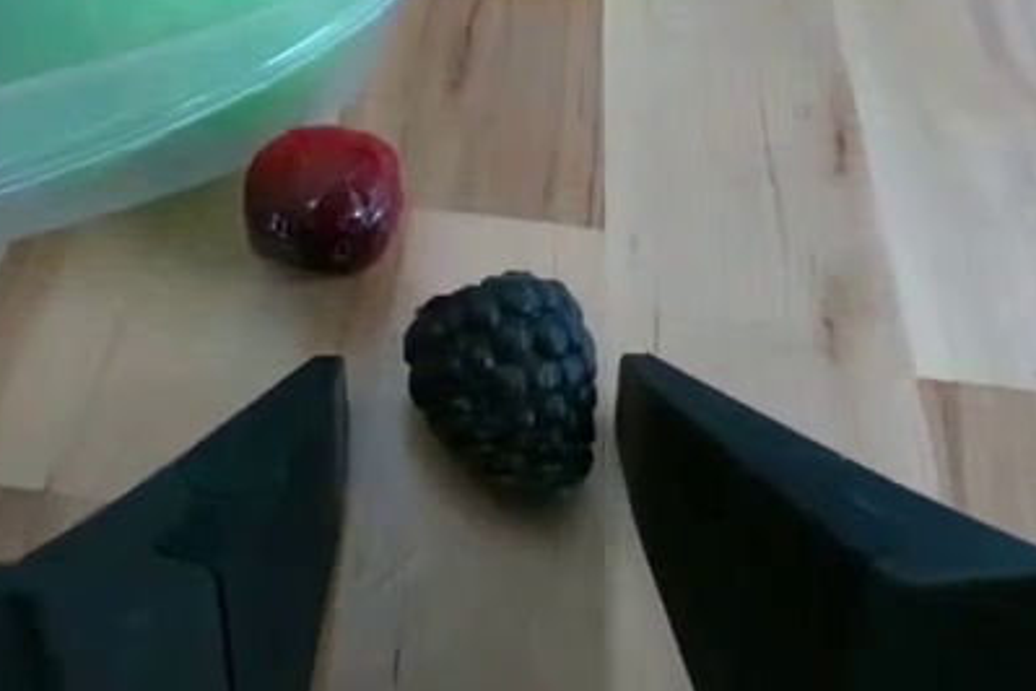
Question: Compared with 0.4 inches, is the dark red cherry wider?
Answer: Yes

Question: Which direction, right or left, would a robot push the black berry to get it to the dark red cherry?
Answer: left

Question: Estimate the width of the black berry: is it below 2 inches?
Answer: Yes

